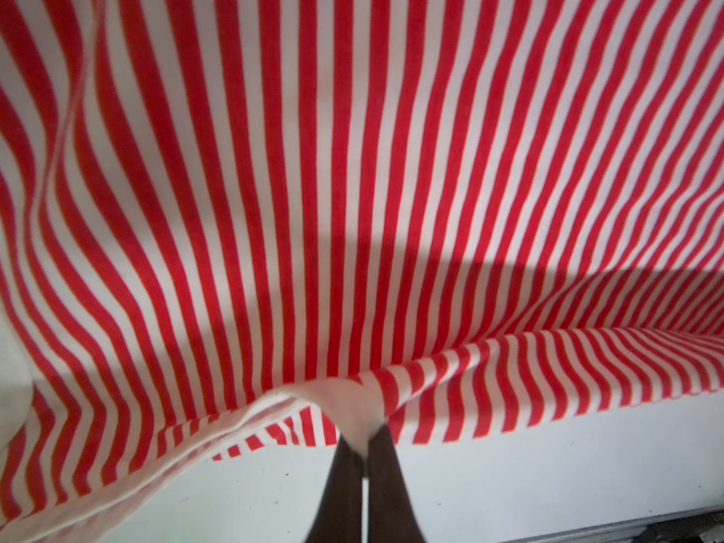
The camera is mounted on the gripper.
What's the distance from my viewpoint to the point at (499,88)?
Somewhere near 9.7 cm.
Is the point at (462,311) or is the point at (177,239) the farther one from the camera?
My answer is the point at (462,311).
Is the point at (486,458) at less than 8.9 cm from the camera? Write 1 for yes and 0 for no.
0
